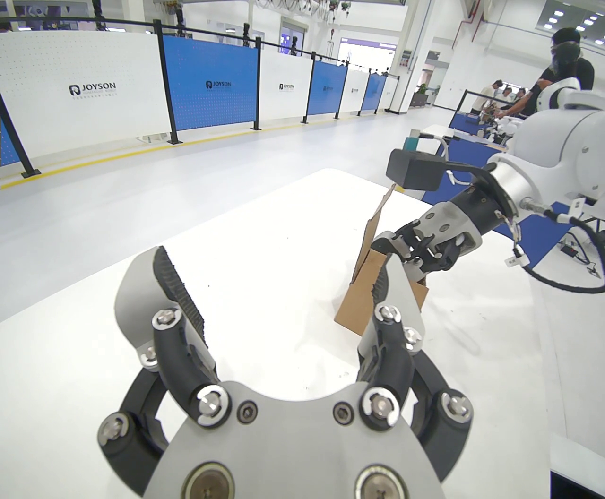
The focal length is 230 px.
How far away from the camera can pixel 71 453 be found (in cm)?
16.5

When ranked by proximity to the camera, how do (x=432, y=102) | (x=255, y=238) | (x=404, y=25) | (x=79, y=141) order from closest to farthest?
(x=255, y=238)
(x=79, y=141)
(x=404, y=25)
(x=432, y=102)

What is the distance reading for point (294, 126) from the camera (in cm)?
402.2

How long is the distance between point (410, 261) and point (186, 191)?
6.489ft

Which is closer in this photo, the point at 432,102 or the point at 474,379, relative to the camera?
the point at 474,379

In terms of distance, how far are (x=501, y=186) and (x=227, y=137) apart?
3.49m

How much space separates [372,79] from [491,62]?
2785 millimetres

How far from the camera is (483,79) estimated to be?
188.71 inches

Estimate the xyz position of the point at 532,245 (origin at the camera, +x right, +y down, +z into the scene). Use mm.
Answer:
(1125, -45, 996)

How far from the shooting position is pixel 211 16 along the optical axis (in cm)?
367.9

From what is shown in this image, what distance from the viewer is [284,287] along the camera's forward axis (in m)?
0.34

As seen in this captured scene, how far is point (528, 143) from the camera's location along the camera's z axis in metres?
0.21

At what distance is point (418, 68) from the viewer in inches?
194.85

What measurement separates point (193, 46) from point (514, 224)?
3155 millimetres

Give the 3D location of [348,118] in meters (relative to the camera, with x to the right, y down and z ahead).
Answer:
(1.225, -3.097, 5.038)

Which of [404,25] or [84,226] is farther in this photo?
[404,25]

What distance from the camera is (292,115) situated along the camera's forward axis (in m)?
3.95
